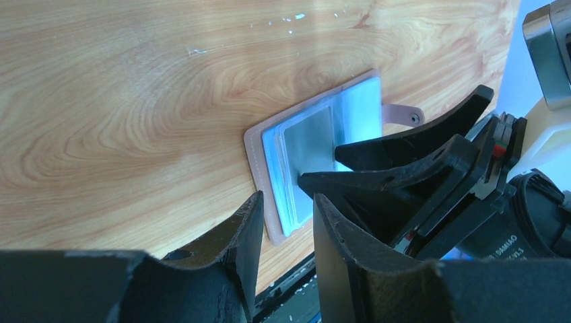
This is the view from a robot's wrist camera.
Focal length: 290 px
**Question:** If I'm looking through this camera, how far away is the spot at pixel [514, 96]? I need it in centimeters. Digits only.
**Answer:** 64

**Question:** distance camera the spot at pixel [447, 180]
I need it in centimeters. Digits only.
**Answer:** 13

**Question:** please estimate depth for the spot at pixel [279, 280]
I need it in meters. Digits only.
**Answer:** 0.27

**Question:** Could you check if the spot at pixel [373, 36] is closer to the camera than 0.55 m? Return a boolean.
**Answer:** True

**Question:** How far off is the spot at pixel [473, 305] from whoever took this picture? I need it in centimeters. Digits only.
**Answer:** 3

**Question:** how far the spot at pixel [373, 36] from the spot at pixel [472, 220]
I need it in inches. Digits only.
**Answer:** 7

